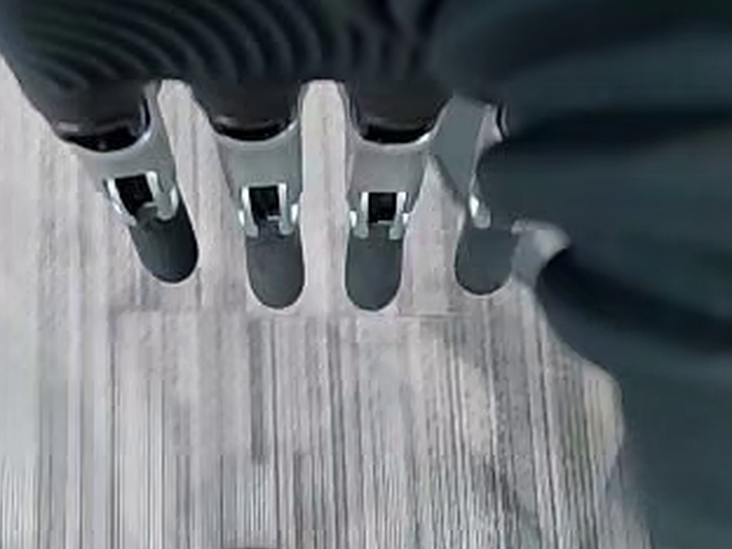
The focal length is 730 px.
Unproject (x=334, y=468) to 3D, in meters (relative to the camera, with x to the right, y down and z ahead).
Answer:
(-0.025, 0.152, 0.557)

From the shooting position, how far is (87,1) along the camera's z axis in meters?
0.078

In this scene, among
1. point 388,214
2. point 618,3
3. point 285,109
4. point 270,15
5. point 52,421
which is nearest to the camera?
point 618,3

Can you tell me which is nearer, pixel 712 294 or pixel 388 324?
pixel 712 294

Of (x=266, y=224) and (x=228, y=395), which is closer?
(x=266, y=224)

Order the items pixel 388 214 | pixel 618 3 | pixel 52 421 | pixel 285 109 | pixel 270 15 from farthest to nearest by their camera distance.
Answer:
pixel 52 421, pixel 388 214, pixel 285 109, pixel 270 15, pixel 618 3

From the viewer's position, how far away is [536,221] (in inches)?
2.81

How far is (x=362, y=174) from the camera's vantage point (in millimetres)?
140

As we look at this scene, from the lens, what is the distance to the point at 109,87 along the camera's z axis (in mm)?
96

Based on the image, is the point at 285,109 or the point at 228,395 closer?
the point at 285,109

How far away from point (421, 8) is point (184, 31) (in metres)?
0.029

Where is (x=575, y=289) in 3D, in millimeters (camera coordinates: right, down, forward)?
(20, 2, 72)

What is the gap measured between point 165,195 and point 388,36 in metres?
0.095

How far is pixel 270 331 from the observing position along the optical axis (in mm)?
577

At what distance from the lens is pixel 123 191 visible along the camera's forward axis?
0.150m

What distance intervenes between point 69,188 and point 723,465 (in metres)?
0.576

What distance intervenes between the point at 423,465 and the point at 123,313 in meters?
0.264

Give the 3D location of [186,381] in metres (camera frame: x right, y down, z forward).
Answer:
(-0.138, 0.082, 0.550)

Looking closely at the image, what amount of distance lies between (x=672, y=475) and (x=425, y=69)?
0.155ft

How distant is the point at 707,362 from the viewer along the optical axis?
61mm

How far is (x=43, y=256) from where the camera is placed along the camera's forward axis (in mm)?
553

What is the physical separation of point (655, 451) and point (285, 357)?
1.685ft

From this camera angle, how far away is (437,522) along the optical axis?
0.564 meters
